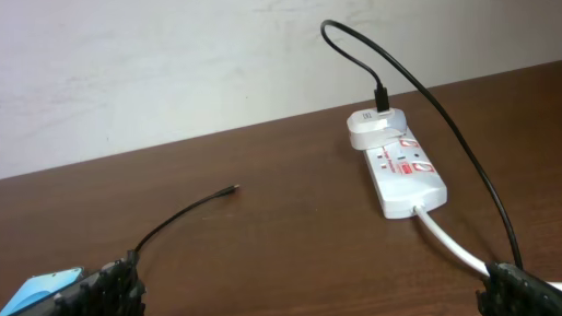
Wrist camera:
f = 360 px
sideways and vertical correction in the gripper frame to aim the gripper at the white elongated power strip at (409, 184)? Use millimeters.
right: 95 millimeters / down: 107 millimeters
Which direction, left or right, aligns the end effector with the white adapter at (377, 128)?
right
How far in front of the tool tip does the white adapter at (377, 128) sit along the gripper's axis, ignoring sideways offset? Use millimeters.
319 millimeters
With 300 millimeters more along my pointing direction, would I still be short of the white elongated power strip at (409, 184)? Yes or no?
no
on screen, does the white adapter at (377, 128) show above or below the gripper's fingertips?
above
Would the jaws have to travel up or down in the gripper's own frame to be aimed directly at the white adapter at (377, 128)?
down
